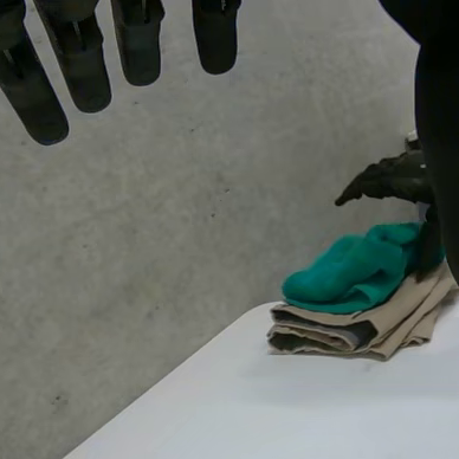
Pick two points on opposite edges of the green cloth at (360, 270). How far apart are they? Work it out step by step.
Actual size ≈ 18.7 cm
Endpoints: (284, 295), (414, 253)
Apparent size = √((414 − 284)² + (295 − 253)²) = 137 px
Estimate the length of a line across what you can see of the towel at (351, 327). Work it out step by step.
Actual size ≈ 24.1 cm
Endpoints: (270, 348), (440, 305)
Apparent size = √((440 − 270)² + (348 − 305)²) = 175 px
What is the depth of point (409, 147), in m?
1.638
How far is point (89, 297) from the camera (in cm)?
74.1
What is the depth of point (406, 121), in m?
1.670
